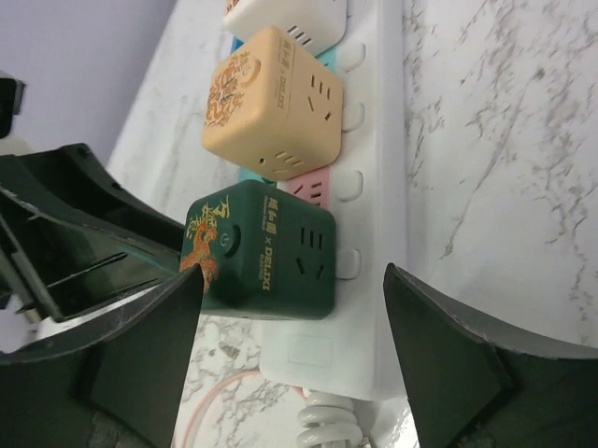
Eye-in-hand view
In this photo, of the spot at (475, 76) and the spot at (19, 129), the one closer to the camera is the spot at (475, 76).
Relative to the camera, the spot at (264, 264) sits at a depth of 15.0 cm.
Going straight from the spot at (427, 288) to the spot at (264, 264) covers 6.5 cm.
